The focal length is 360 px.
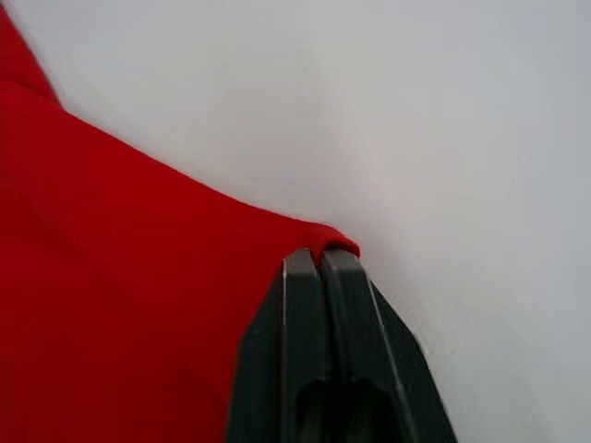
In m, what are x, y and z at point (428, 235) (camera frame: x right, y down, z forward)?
(0.040, 0.005, 0.109)

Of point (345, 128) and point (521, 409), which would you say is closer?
point (521, 409)

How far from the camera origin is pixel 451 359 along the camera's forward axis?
0.096 meters

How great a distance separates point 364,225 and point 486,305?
0.133ft

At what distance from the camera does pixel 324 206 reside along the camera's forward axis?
118mm

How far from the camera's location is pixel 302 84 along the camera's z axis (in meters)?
0.145

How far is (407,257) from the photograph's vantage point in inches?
4.24

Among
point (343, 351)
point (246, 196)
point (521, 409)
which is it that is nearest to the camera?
point (343, 351)

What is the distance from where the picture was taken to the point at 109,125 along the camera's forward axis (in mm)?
161

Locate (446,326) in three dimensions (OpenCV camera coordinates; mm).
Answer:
(41, 30, 99)

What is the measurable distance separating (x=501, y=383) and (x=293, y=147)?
0.314ft

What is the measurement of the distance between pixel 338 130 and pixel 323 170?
0.058ft

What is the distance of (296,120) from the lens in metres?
0.137

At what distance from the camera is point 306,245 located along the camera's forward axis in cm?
11.4

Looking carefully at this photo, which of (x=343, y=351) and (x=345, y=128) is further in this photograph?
(x=345, y=128)

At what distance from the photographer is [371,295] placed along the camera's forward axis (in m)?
0.067

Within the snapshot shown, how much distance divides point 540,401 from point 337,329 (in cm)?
6.5

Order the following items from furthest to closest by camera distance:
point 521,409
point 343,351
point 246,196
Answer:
point 246,196 > point 521,409 > point 343,351

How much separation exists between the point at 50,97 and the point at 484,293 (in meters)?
0.205

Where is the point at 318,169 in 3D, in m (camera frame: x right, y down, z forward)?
(0.007, -0.017, 0.125)

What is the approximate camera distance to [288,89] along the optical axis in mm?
145

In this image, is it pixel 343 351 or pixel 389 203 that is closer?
pixel 343 351

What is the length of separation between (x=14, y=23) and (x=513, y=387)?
0.309 meters
